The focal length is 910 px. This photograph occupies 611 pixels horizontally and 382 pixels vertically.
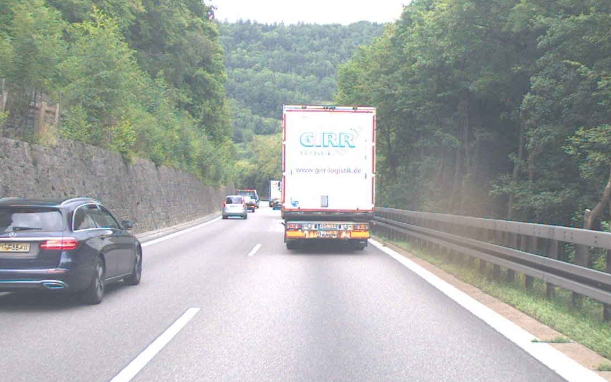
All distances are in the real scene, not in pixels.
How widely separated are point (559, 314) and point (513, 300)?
2.12m

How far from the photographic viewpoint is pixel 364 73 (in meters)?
61.6

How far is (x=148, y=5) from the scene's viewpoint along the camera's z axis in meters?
64.6

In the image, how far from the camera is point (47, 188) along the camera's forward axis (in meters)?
24.2

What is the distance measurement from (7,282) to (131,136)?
25.7 meters

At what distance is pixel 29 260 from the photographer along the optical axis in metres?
11.2

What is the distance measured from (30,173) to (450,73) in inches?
891

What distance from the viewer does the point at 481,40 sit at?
110 ft

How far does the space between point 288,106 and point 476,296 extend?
35.5ft

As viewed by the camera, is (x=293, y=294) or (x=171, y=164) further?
(x=171, y=164)

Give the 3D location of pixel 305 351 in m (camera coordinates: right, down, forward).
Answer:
(0.00, 1.60, 9.49)

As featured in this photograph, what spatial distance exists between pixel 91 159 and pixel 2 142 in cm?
864

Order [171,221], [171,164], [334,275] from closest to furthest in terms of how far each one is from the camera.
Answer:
[334,275], [171,221], [171,164]

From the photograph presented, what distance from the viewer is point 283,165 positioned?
2380cm

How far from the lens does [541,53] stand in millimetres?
28264

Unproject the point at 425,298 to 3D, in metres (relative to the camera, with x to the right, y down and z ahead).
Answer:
(1.91, 1.64, 14.36)

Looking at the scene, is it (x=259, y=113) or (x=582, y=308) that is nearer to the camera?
(x=582, y=308)

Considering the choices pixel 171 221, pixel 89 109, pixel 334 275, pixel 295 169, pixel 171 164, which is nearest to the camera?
pixel 334 275

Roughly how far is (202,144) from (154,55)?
10902 millimetres

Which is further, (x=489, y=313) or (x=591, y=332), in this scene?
(x=489, y=313)

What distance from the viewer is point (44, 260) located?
11186 millimetres

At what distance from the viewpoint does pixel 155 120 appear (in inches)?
2088

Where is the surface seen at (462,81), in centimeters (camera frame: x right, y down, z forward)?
(695, -462, 3986)
